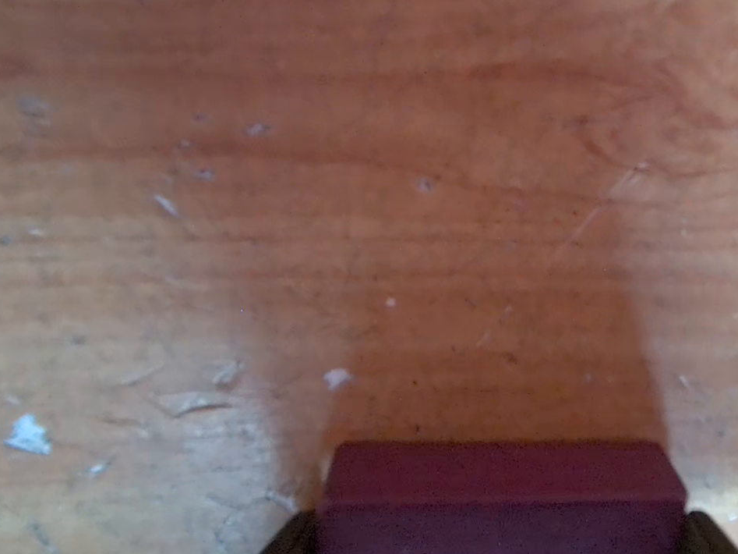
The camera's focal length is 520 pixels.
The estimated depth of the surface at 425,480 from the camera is 3.4 inches.
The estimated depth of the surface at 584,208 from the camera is 3.1 inches.
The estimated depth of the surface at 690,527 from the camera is 3.1 inches.
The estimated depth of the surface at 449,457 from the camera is 3.6 inches.
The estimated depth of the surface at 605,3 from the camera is 2.7 inches.
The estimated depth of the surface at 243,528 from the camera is 4.1 inches.
